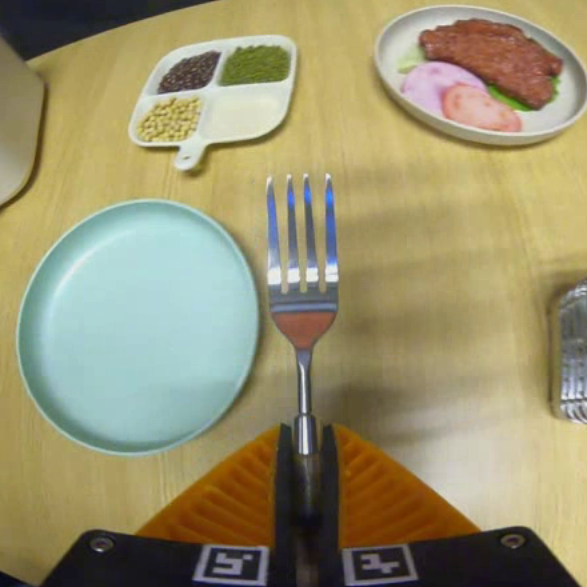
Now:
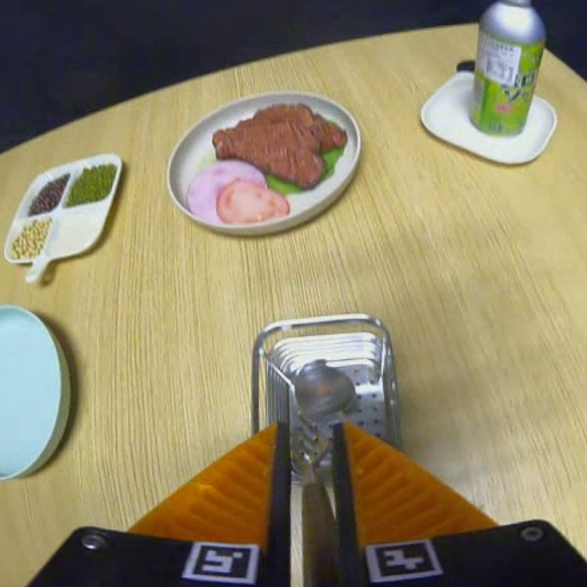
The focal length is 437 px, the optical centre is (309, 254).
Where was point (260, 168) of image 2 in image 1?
[482, 78]
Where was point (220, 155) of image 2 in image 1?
[431, 56]
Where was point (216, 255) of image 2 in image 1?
[443, 161]
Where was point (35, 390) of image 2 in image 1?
[193, 310]
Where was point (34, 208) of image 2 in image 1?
[167, 86]
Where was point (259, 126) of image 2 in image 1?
[475, 34]
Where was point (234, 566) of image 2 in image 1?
on the gripper
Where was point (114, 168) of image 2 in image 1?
[284, 50]
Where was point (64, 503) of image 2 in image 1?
hidden
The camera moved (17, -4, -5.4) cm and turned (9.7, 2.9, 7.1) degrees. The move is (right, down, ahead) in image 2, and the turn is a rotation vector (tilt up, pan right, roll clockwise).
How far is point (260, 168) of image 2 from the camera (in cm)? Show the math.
Same point in image 1: (482, 78)
Lens distortion: too large to triangulate
Depth by eye ≈ 43.1 cm
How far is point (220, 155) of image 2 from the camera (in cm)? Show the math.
Same point in image 1: (431, 56)
Lens distortion: too large to triangulate
Depth by eye ≈ 45.5 cm
